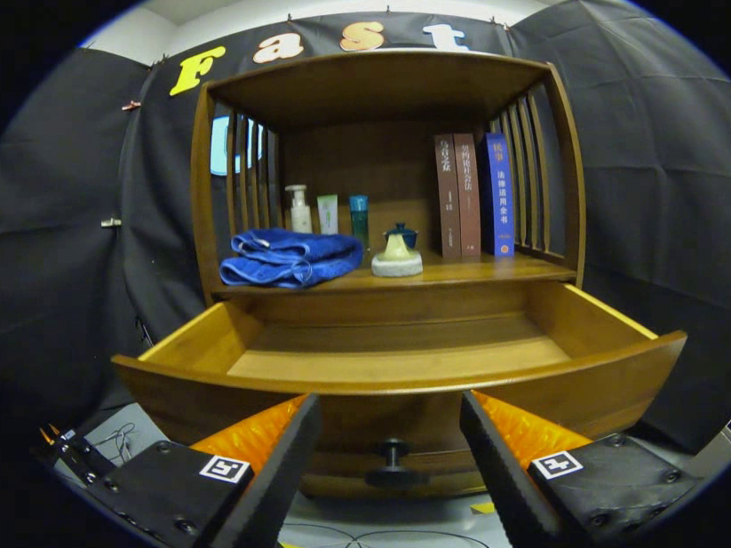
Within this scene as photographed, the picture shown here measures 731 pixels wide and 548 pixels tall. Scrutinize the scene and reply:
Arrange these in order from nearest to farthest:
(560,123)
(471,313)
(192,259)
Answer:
(560,123), (471,313), (192,259)

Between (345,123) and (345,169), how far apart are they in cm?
14.0

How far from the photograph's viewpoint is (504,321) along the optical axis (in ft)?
1.434

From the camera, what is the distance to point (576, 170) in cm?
28.4

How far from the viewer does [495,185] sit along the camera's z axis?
0.461 meters

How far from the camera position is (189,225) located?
1.009 metres

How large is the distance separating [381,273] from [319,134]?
0.498 metres

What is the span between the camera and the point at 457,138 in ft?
1.524

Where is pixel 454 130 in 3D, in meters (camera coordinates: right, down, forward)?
(0.208, -0.408, 0.608)

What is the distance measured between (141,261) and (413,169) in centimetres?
116.2

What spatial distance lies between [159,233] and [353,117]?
95.8 centimetres

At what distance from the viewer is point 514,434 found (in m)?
0.083

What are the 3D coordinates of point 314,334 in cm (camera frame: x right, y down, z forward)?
(-8.4, 11.2, 46.2)

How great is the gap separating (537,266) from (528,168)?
0.218 meters

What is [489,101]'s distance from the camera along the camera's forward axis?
0.459m

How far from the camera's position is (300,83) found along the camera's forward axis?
1.228 feet

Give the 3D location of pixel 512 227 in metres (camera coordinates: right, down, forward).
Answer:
(0.265, -0.099, 0.476)

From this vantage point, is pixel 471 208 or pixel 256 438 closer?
pixel 256 438

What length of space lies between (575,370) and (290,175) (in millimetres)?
737

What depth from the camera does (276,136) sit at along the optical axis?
0.633 metres

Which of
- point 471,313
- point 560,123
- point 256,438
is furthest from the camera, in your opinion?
point 471,313

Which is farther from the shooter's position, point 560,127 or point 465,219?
point 465,219

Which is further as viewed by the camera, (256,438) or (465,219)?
(465,219)
